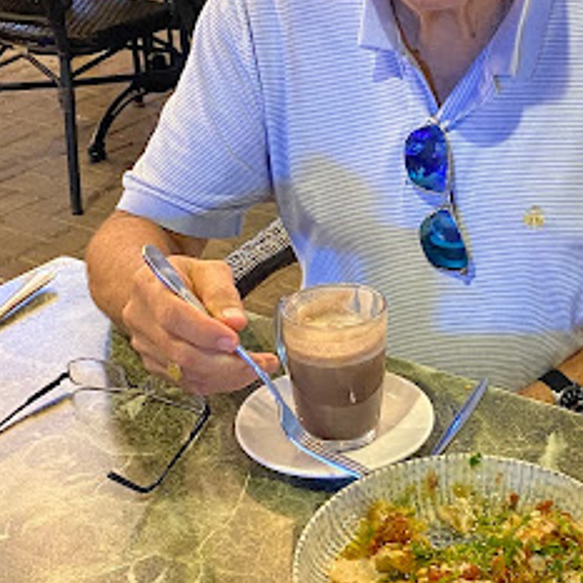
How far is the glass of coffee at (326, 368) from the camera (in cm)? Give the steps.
Edge pixels: (339, 283), (339, 451)
Physical span ≈ 18.5 cm
Apparent span = 451 - 283 = 168 px
Focal length ≈ 1120 px
Distance from the camera = focal length * physical span / apparent span = 1120 * 18.5 / 168 = 123.3 cm
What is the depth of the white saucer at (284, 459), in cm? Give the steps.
Edge pixels: (233, 430), (435, 426)
Physical span ≈ 22.7 cm
Apparent span = sqrt((435 - 233)^2 + (430 - 426)^2) = 202 px
Distance from the camera = focal length * physical span / apparent span = 1120 * 22.7 / 202 = 125.9 cm
